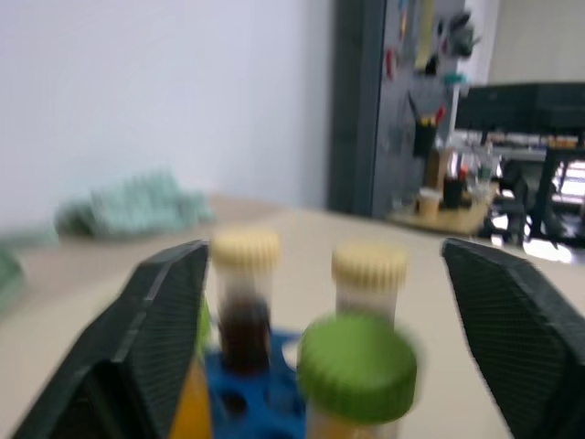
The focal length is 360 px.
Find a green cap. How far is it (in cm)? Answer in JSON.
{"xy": [356, 369], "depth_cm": 8.2}
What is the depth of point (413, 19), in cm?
111.0
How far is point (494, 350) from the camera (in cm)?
7.7
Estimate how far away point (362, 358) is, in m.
0.084
